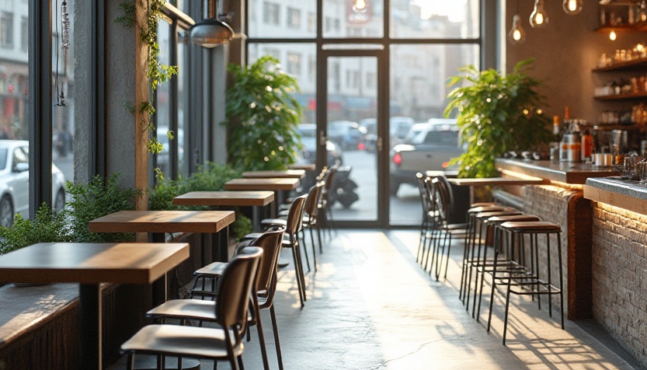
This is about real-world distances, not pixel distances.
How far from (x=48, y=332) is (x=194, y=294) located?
46.4 inches

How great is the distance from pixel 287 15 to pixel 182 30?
9.39 ft

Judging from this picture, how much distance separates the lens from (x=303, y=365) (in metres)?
4.70

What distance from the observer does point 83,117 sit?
5.92 m

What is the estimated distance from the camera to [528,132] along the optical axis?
966cm

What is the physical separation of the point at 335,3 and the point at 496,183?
506 centimetres

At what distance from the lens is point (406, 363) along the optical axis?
474cm

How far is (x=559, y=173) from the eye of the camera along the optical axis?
623 centimetres

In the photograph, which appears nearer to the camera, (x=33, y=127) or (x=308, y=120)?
(x=33, y=127)

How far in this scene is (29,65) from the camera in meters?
5.11

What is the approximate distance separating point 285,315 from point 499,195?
11.8 feet

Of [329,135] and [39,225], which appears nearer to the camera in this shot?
[39,225]

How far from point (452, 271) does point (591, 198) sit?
8.45 feet

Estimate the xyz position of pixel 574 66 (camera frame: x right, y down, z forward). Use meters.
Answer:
(3.10, -1.46, 10.36)

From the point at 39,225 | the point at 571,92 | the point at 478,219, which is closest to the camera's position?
the point at 39,225

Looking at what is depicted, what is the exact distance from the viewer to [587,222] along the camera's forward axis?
5.82 m

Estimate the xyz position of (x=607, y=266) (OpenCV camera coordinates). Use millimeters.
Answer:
(1822, 520, 5434)

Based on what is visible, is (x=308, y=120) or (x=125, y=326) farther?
(x=308, y=120)

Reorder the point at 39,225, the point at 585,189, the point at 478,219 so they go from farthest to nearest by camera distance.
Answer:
the point at 478,219
the point at 585,189
the point at 39,225

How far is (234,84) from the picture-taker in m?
10.7

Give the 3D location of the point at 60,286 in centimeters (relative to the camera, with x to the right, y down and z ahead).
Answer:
(-141, 54, 467)

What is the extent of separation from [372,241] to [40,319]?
665 centimetres

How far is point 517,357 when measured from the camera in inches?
193
